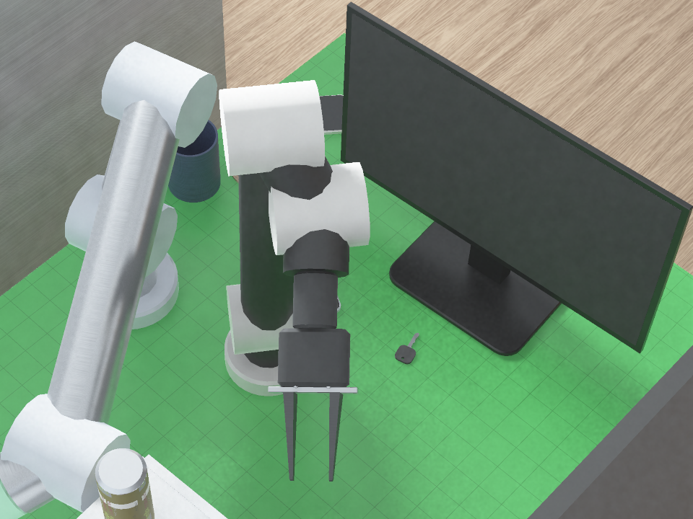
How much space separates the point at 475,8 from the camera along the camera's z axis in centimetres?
360.4

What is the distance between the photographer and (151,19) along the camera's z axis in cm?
254.1

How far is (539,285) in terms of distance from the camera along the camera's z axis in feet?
6.798

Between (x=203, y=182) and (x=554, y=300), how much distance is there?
1.711 ft

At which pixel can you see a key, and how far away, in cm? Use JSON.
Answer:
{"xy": [406, 352], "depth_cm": 209.3}

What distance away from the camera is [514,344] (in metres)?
2.097

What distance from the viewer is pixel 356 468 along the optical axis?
199.2 centimetres

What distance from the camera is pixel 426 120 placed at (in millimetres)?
1992

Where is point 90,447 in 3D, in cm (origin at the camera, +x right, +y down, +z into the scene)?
(-28.5, 20.9, 172.1)

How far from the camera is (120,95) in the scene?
6.297 feet

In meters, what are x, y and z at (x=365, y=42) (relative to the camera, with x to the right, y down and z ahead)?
(0.024, -0.276, 1.968)

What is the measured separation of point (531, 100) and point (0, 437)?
1.777 meters

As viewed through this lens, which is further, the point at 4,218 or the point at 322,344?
the point at 4,218

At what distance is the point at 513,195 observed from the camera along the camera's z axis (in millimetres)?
1975

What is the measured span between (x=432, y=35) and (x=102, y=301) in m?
1.896

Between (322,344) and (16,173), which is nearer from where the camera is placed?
(322,344)

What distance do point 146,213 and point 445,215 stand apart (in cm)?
45.1

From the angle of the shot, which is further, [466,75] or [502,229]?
[502,229]
